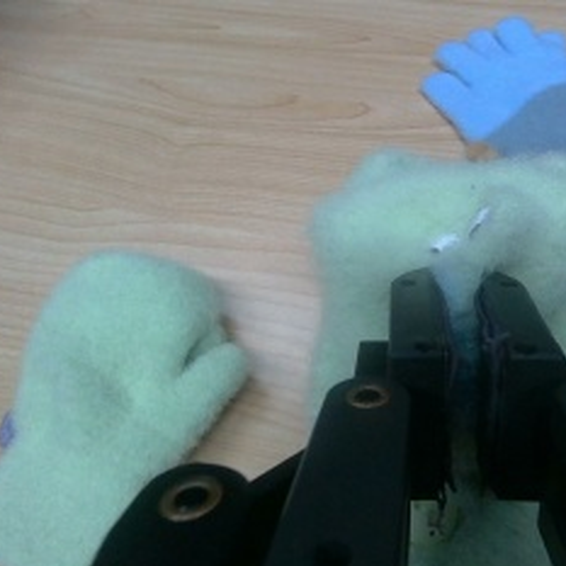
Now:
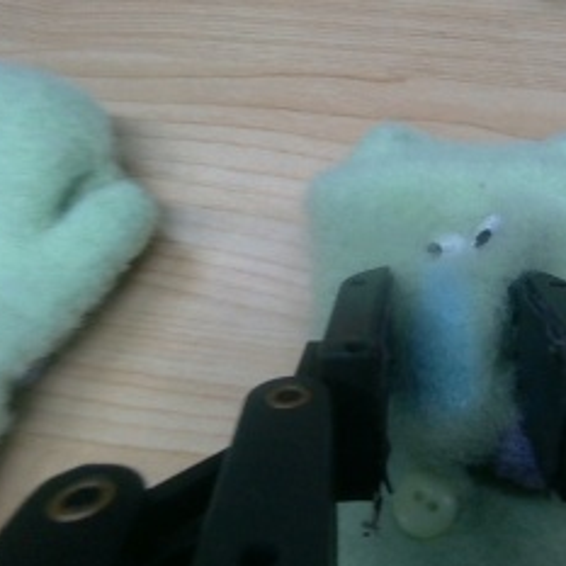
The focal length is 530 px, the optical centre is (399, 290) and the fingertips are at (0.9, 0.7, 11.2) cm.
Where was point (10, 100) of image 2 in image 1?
[161, 287]
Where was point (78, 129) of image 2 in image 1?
[201, 305]
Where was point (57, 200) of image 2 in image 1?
[185, 355]
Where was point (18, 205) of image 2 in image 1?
[161, 359]
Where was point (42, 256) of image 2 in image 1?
[176, 395]
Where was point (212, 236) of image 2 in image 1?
[283, 377]
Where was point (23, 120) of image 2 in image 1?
[169, 301]
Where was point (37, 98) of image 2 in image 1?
[177, 284]
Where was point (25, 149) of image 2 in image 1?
[170, 321]
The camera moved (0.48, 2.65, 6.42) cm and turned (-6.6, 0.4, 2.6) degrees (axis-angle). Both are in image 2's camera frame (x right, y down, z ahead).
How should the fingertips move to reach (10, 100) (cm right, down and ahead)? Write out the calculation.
Match in image 1: (161, 287)
Lens distortion: small
Without the rotation = (161, 287) rotated by (6.6, -0.4, -2.6) degrees = (154, 237)
Disparity in x = 154 - 10 = 144 px
Pixels from centre = 154 - 399 = -245 px
Depth = (focal length × move right - pixels from centre × move ahead) / disparity = (530 × 0.48 - (-245) × 6.42) / 144 = (254.4 - (-1572.9)) / 144 = 1827.3 / 144 = 12.7 cm
Right of the camera ≈ -9.5 cm
Down from the camera ≈ -4.6 cm
Offset = (right, down, depth) - fingertips = (-9.5, -4.6, 12.7) - (0.9, 0.7, 11.2) = (-10.4, -5.3, 1.5) cm
Between the fingers? no
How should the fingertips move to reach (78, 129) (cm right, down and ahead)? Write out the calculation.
Match in image 1: (201, 305)
Lens distortion: small
Without the rotation = (201, 305) rotated by (6.6, -0.4, -2.6) degrees = (196, 253)
Disparity in y = 253 - 129 = 124 px
Pixels from centre = 253 - 290 = -37 px
Depth = (focal length × move down - pixels from centre × move ahead) / disparity = (530 × 2.65 - (-37) × 6.42) / 124 = (1404.5 - (-237.54)) / 124 = 1642.04 / 124 = 13.2 cm
Right of the camera = (x - centre x) × depth / focal length = (78 - 399) × 13.2 / 530 = -8.0 cm
Down from the camera = (y - centre y) × depth / focal length = (129 - 290) × 13.2 / 530 = -4.0 cm
Offset = (right, down, depth) - fingertips = (-8.0, -4.0, 13.2) - (0.9, 0.7, 11.2) = (-8.9, -4.7, 2.0) cm
Between the fingers? no
